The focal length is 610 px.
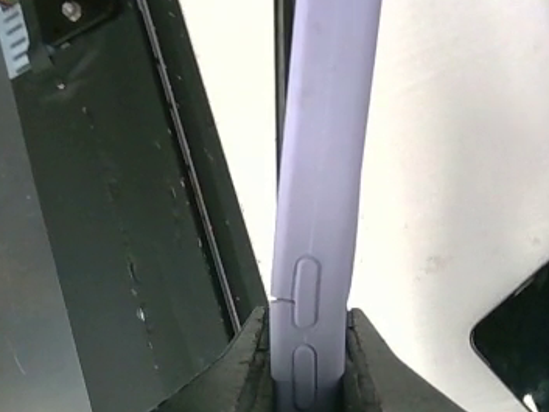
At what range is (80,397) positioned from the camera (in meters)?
0.459

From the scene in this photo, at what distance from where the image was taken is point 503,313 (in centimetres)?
33.7

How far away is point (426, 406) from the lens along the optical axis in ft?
0.270

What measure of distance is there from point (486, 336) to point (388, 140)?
0.437ft

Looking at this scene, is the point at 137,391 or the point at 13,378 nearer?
the point at 137,391

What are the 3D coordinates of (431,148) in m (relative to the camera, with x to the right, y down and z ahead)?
(0.096, -0.035, 0.367)

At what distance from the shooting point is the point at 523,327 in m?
0.332

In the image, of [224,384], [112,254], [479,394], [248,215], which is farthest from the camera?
[112,254]

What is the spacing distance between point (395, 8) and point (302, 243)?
32.3 cm

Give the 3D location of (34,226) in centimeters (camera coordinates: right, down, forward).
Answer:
(-18.8, 1.7, 48.8)

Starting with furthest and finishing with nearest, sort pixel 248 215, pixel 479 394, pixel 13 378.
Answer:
pixel 13 378
pixel 248 215
pixel 479 394

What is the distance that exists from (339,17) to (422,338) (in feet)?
0.988

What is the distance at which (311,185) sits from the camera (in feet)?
0.310

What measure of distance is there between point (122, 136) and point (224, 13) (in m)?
0.117

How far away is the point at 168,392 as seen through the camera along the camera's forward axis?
42.9cm

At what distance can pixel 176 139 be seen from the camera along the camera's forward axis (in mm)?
448

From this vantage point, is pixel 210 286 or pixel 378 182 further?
pixel 210 286

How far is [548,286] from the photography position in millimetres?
329

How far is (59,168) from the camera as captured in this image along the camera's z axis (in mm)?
482

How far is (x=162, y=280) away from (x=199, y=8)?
19.5 centimetres

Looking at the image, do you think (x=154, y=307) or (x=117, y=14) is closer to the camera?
(x=154, y=307)

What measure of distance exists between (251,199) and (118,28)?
0.171m

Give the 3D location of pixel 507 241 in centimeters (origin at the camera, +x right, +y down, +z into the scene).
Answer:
(13.6, 2.1, 34.5)
